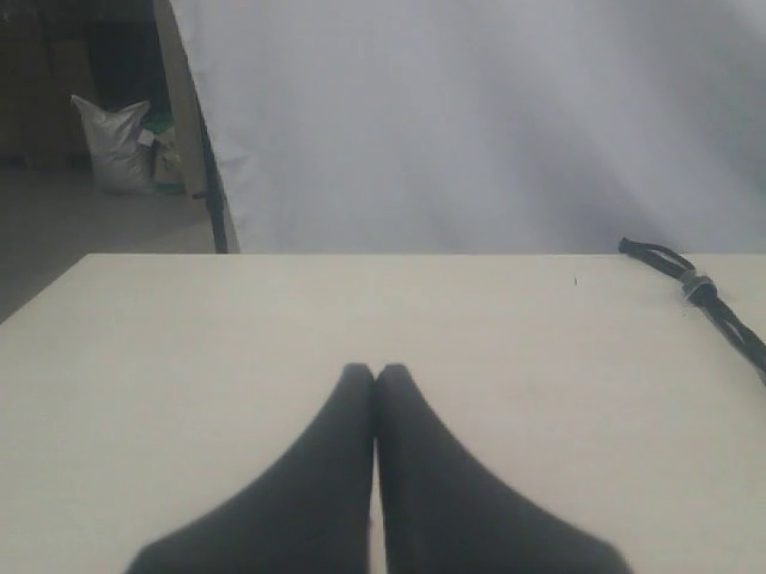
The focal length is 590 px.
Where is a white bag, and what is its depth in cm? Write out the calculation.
Pixel: (117, 156)
Endpoints: (111, 112), (114, 193)
Size in the image = sqrt((114 - 111)**2 + (193 - 112)**2) = 81 px
Physical size ~ 29.1 cm
Depth = focal length * physical size / size in the image = 590 * 29.1 / 81 = 212.0 cm
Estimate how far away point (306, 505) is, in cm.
6.6
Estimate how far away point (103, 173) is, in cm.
211.9
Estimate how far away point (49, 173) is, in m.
2.52
